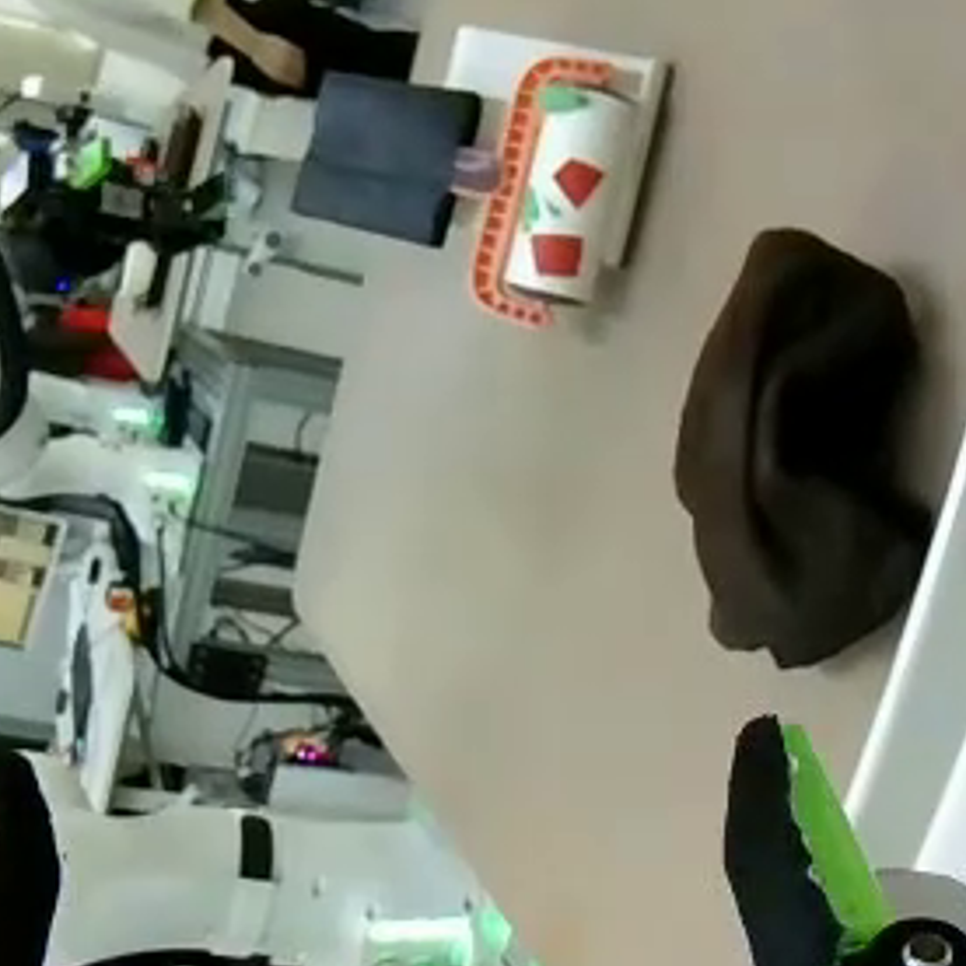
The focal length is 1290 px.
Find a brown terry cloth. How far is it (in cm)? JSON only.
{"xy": [806, 533], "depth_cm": 38.4}
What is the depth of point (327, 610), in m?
1.00
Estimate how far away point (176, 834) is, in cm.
85.5
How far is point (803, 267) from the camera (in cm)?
39.7
